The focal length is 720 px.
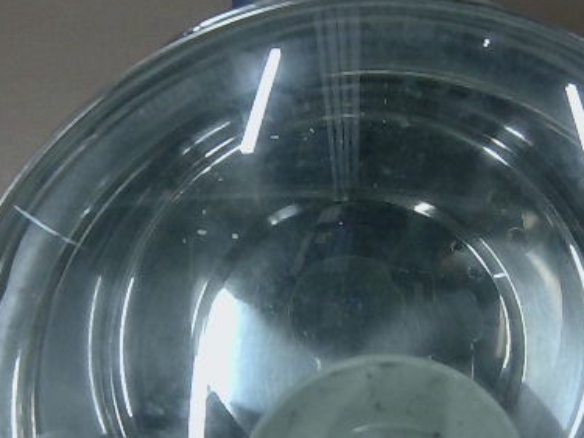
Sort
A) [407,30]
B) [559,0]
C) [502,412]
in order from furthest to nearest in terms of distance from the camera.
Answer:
[559,0] → [407,30] → [502,412]

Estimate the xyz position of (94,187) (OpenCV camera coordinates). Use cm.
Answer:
(-5.3, -0.8, 19.9)

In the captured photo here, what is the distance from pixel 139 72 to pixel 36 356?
0.084m

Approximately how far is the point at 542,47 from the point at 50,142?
0.129m

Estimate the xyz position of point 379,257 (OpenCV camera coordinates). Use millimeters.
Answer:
(31, 14, 250)

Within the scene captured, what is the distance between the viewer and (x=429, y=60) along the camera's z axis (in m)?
0.195

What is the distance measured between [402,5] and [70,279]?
0.385ft

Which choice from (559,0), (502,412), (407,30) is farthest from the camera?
(559,0)

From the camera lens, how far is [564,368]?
232mm

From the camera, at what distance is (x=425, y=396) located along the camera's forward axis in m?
0.159

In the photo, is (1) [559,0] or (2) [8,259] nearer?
(2) [8,259]

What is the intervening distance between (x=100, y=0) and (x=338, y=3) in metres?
0.168

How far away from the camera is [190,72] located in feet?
0.634

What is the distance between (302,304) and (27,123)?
0.518ft

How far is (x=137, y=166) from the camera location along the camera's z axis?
0.203 meters

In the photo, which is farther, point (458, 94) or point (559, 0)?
point (559, 0)

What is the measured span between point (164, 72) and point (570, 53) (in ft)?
0.344

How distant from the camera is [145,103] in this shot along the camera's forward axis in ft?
0.638

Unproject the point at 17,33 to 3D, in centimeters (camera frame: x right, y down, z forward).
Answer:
(-11.8, -8.0, 32.4)

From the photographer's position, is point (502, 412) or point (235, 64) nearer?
point (502, 412)

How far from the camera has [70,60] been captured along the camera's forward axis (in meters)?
0.324

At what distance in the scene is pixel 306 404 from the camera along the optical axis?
0.160 meters

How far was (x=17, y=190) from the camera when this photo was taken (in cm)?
18.9
